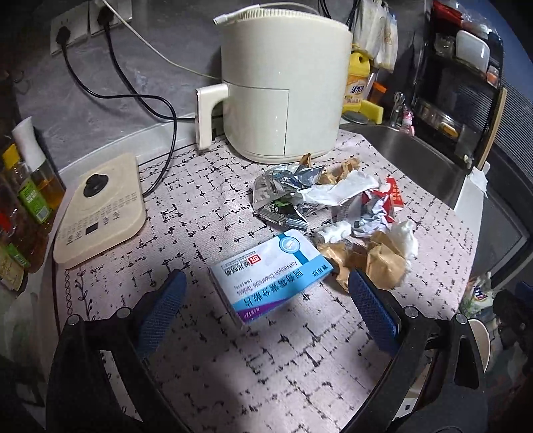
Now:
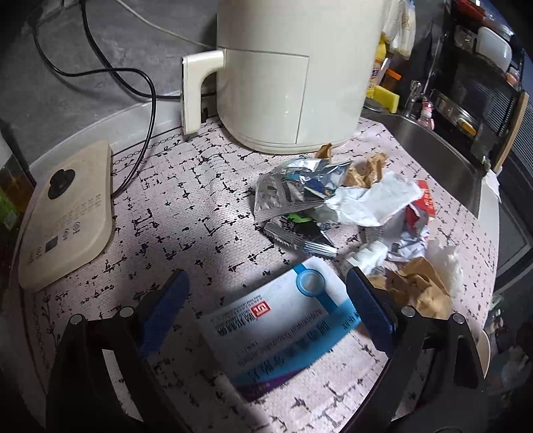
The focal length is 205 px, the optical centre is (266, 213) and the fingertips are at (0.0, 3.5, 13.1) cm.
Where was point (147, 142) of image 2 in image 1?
[170, 156]
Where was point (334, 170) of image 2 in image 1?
[310, 171]
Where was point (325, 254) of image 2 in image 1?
[300, 227]
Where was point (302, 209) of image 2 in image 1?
[282, 195]
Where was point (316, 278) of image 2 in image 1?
[293, 242]
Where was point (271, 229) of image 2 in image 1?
[263, 213]
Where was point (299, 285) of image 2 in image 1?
[281, 246]
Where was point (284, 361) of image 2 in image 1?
[269, 294]
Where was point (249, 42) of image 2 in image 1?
[245, 80]
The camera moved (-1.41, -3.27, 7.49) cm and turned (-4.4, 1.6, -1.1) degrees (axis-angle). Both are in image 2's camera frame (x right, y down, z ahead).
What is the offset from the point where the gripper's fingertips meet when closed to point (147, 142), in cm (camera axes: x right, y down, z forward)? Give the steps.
Match in image 1: (170, 156)
Lens distortion: too large to triangulate
Depth ~ 21.8 cm
Right of the camera ~ -15.1 cm
Down from the camera ~ -9.0 cm
From the fingertips = (right, down, depth) - fingertips = (-15.1, -9.0, 21.8) - (0.0, 3.5, 13.1) = (-15.1, -12.5, 8.7) cm
Between the fingers? no
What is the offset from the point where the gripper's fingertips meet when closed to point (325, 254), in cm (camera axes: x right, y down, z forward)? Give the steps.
Match in image 1: (300, 227)
Lens distortion: small
Without the rotation = (300, 227) rotated by (4.4, -1.6, 1.1) degrees = (294, 212)
Parallax in y = 212 - 254 = -42 px
Pixels from centre = 212 - 213 = -1 px
Depth = (focal length * move down - pixels from centre * move ahead) / parallax = (205 * (-3.27) - (-1) * 7.49) / (-42) = (-670.35 - (-7.49)) / (-42) = -662.86 / (-42) = 15.8 cm
Right of the camera ~ 4.8 cm
Down from the camera ~ 3.4 cm
From the fingertips = (right, down, depth) - fingertips = (4.8, 3.4, 15.8) - (0.0, 3.5, 13.1) = (4.8, -0.1, 2.7) cm
Between the fingers? no
